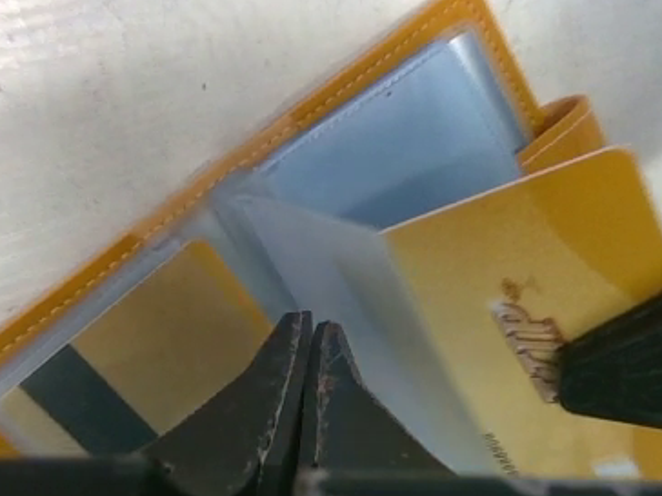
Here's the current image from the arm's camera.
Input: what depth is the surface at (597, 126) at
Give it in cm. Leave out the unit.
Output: 18.7
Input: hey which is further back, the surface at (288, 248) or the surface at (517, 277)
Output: surface at (288, 248)
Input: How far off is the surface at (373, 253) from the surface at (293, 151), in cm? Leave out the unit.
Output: 4.0
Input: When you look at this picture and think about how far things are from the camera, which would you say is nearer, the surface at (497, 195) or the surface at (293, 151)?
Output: surface at (497, 195)
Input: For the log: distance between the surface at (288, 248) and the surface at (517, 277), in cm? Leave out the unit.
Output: 5.6
